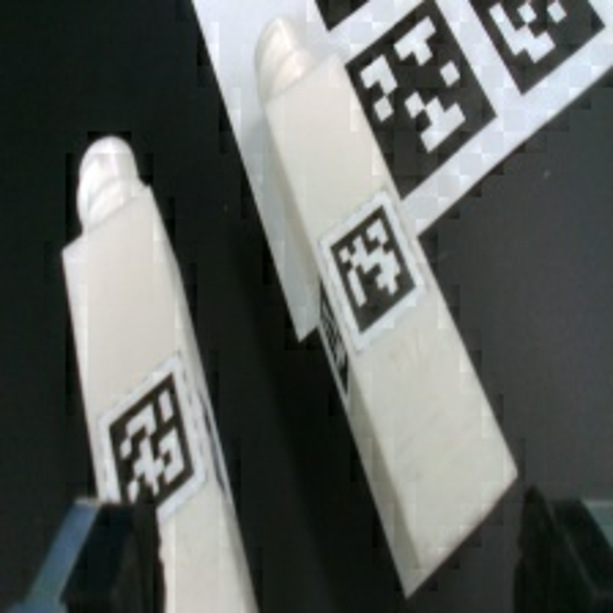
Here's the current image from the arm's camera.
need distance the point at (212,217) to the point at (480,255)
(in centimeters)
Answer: 10.8 cm
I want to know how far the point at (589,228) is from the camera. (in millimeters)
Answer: 168 mm
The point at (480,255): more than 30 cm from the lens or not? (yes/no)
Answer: No
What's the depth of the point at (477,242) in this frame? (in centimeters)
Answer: 16.9 cm
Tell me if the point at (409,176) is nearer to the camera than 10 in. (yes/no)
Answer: Yes
